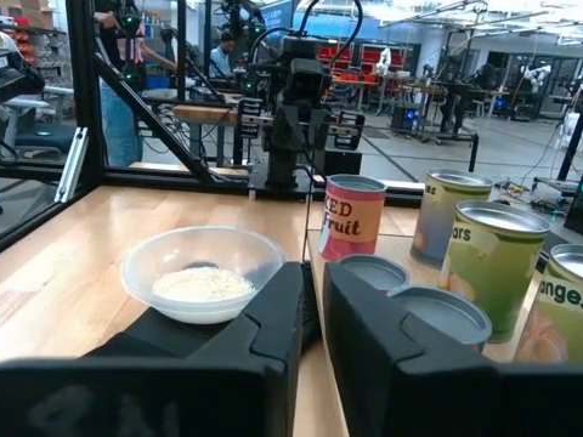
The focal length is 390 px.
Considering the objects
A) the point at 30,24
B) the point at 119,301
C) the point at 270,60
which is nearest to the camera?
the point at 119,301

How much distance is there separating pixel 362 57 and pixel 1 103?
516.3 cm

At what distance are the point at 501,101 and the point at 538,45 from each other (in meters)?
0.740

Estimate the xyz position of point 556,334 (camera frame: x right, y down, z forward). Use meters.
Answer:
(0.161, 0.071, 0.244)

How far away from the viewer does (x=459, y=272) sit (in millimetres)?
323

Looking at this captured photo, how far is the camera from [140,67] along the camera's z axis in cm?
226.3

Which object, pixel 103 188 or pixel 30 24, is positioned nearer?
pixel 103 188

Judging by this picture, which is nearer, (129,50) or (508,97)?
(129,50)

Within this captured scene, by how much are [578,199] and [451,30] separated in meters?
2.850

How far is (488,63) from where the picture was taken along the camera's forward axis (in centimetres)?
513.8

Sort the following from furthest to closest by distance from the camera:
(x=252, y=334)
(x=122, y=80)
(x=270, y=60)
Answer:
(x=122, y=80)
(x=270, y=60)
(x=252, y=334)

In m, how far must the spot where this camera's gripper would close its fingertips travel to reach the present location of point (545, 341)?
0.217

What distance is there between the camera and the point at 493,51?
512.4 cm

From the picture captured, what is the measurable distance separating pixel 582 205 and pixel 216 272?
389.6cm

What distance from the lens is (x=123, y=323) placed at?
372 millimetres

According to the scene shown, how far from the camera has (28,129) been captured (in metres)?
2.513

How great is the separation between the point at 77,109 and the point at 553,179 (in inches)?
169.09

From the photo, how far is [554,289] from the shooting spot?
0.246 meters

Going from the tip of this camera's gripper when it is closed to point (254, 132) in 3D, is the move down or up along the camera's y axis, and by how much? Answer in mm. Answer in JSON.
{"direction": "up", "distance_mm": 150}

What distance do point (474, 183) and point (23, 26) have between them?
551.5 cm

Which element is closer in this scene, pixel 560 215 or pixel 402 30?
pixel 560 215

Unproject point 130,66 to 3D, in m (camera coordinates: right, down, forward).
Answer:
(-0.921, -0.870, 2.199)

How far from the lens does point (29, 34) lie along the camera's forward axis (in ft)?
14.364

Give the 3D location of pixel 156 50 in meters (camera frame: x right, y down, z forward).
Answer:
(-0.864, -1.070, 2.457)

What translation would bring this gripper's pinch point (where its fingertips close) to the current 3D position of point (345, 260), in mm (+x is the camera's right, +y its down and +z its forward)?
(44, 21, 261)

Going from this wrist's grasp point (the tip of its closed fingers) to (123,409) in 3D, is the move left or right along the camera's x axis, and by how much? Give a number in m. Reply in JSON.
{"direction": "left", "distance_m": 0.021}

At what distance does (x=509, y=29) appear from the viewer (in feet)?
16.387
